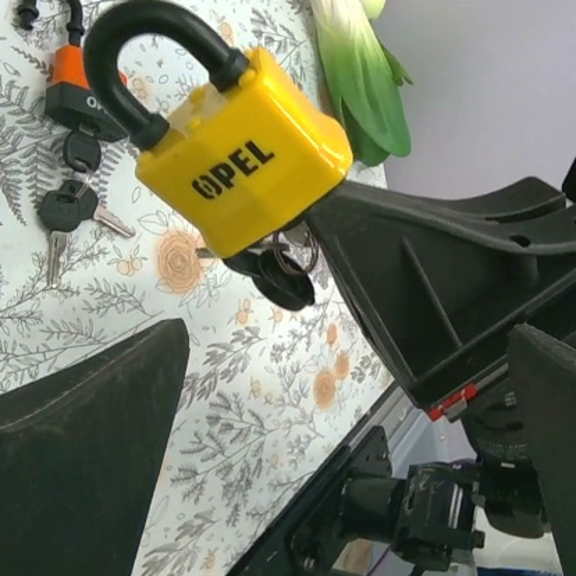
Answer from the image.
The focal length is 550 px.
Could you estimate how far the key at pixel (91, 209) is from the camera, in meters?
0.32 meters
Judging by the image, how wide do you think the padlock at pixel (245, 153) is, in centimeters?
4 centimeters
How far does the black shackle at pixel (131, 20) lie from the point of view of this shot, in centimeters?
12 centimeters
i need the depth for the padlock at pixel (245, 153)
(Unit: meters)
0.13 meters
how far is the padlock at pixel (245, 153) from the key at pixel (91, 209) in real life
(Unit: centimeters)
23 centimeters
